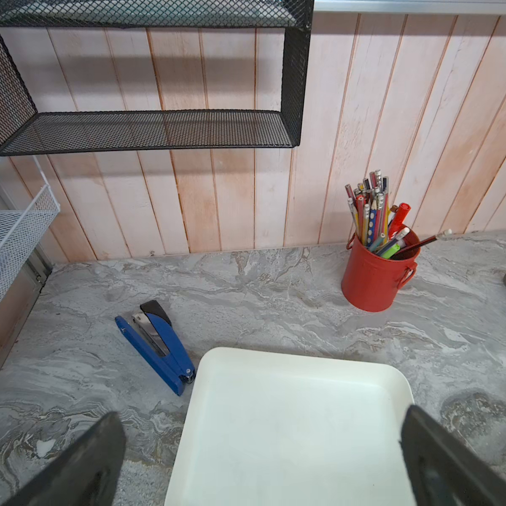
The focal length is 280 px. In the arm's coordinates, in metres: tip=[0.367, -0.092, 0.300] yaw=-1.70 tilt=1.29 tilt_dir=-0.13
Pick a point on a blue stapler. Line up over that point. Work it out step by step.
Blue stapler: pixel (156, 346)
Going straight down, the gripper lands: below the picture
Error right in the picture ≈ -0.148 m
Error up in the picture ≈ 0.178 m
Picture right, in the arm's axes = (cos(yaw), sin(yaw)) = (cos(-1.70), sin(-1.70)) = (-0.129, -0.992)
Picture up, in the arm's axes = (-sin(yaw), cos(yaw)) = (0.992, -0.129)
Move = error right × picture right + error up × picture up = -0.148 × (-0.129, -0.992) + 0.178 × (0.992, -0.129) = (0.196, 0.124) m
Goal = tip + move = (0.367, -0.092) + (0.196, 0.124) = (0.563, 0.032) m
Length of the move = √(0.196² + 0.124²) = 0.232 m
Lined up before the move (within 0.02 m)? 0.232 ≥ 0.02, so no
